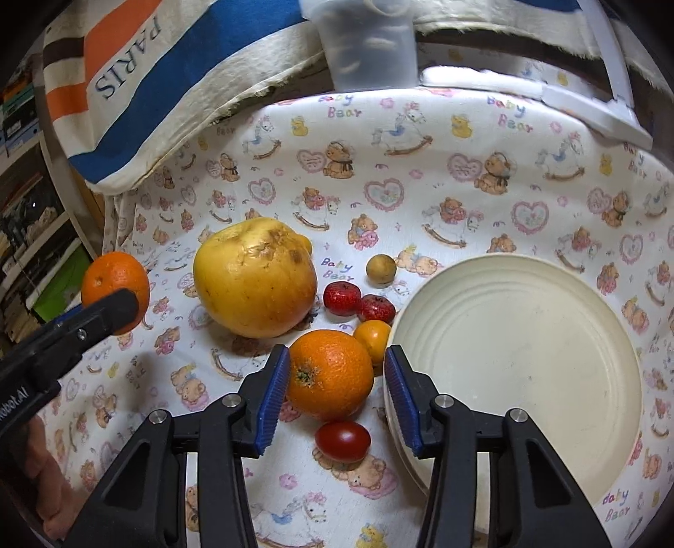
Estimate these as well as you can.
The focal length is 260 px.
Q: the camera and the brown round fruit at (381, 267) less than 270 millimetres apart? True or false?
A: True.
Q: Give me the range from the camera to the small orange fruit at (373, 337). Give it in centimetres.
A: 15 centimetres.
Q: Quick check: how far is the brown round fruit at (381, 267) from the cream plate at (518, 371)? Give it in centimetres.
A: 13 centimetres.
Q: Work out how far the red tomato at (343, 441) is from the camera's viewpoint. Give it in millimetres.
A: 110 millimetres.
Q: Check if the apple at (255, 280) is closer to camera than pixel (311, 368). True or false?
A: False.
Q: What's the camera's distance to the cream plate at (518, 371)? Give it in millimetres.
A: 129 millimetres.
